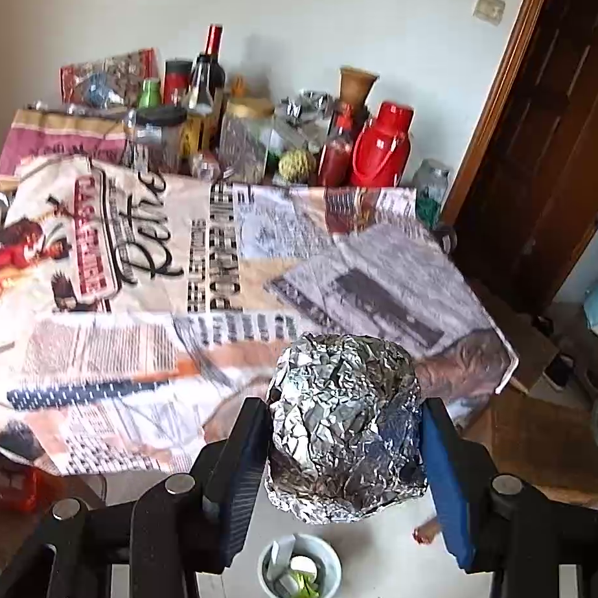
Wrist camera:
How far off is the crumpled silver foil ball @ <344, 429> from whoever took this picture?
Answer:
Around 3.8 inches.
